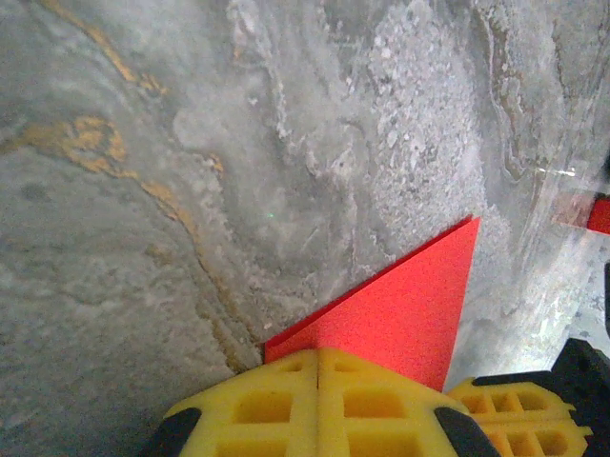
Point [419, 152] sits 0.100 m from the camera.
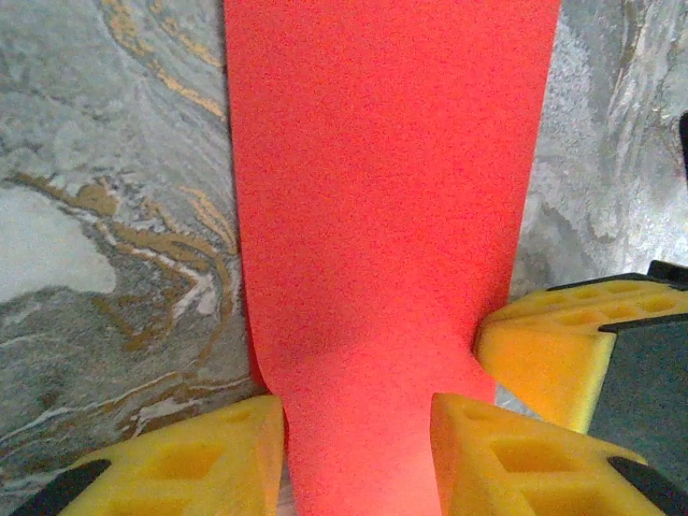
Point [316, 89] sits 0.081 m from the camera.
